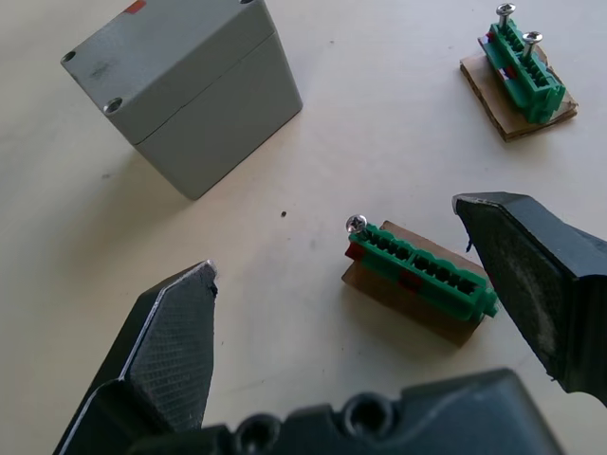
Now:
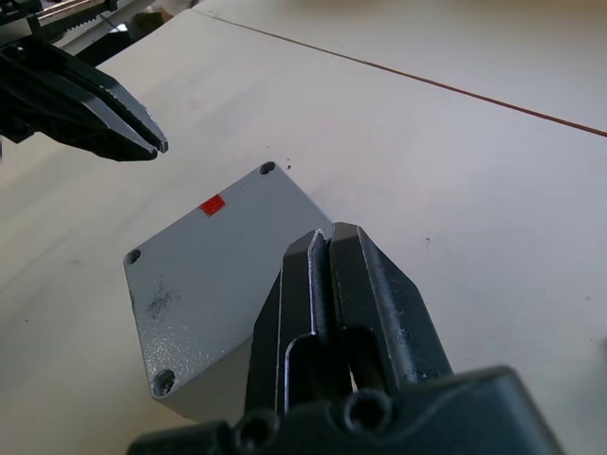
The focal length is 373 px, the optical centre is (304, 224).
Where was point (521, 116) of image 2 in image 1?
out of view
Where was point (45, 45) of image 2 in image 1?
out of view
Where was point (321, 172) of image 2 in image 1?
out of view
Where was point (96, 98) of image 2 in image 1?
out of view
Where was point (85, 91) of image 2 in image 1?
out of view
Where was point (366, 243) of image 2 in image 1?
on the gripper
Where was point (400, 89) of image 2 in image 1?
out of view
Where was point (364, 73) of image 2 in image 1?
out of view
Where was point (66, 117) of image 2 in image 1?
out of view
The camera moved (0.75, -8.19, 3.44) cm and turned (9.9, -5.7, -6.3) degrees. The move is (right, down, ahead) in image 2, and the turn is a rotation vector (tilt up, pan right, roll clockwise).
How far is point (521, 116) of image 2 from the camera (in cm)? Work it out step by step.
In image 1: out of view, so can't triangulate
Depth ≈ 21.1 cm
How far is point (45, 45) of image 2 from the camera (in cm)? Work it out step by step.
In image 1: out of view, so can't triangulate
Depth ≈ 15.0 cm
